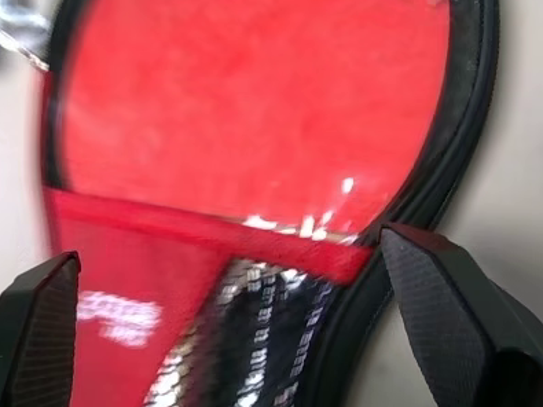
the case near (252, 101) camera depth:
21.5 centimeters.
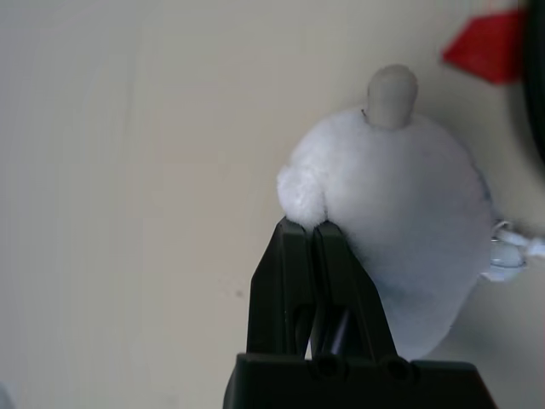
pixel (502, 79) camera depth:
12.8 centimeters.
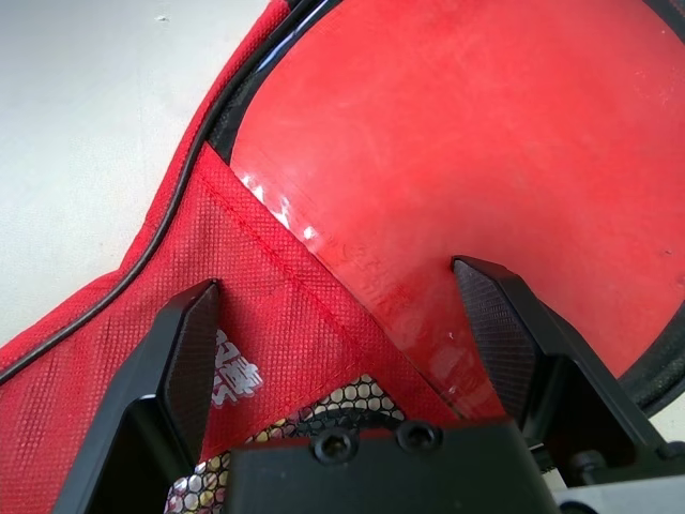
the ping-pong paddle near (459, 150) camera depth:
14.2 centimeters.
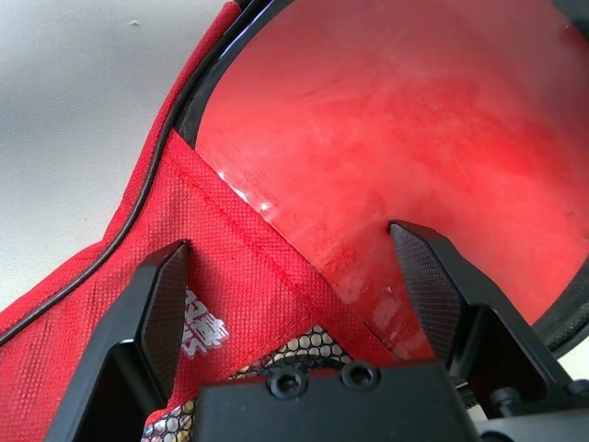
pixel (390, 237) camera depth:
13.4 centimeters.
